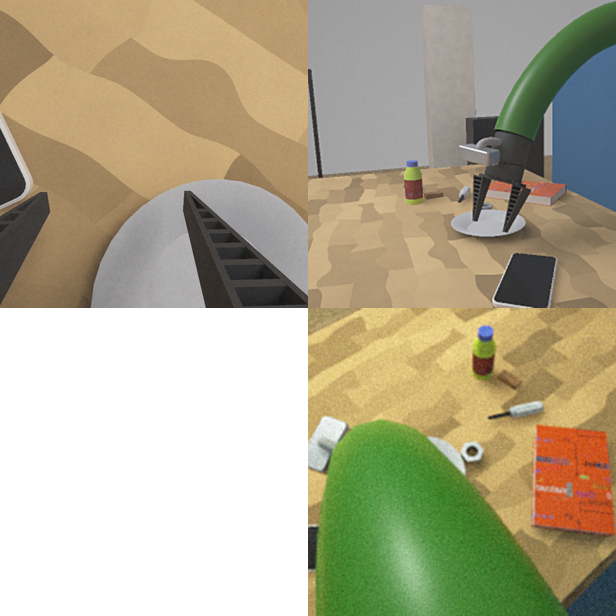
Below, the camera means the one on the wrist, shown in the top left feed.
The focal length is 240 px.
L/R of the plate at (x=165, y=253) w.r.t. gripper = Right.
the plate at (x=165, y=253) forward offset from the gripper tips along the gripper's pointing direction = 2.1 cm.
